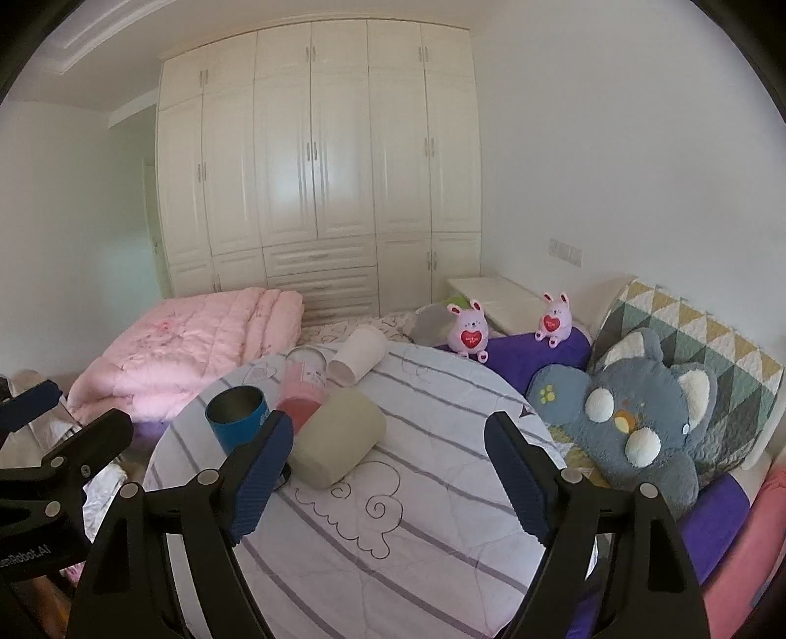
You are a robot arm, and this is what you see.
(1) From this vantage point, how far off is the white paper cup at (364,349)?
A) 0.22 m
B) 0.47 m
Solution: B
(2) Check whether the width of the white paper cup at (364,349) is under 0.034 m.
A) No
B) Yes
Solution: A
(3) How far does the pink quilt at (186,342) lie from the point of view of this shot?
A) 3.56 m
B) 0.96 m
C) 1.85 m
D) 0.50 m
Solution: B
(4) Find the distance between the blue steel cup at (225,411) and the camera.
A) 0.13 m
B) 0.27 m
C) 0.07 m
D) 0.56 m
Solution: B
